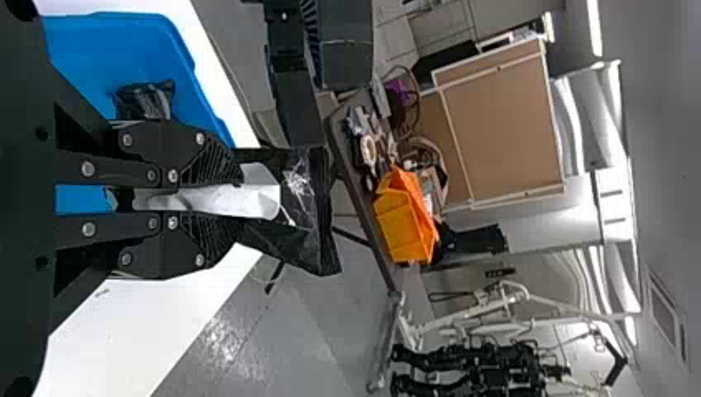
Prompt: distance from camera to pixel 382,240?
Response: 142.0 cm

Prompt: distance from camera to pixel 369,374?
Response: 280.3 cm

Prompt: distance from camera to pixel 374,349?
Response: 300.0 cm

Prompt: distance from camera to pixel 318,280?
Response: 239.9 cm

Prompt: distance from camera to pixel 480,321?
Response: 409.1 cm

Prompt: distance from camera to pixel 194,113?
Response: 54.4 cm

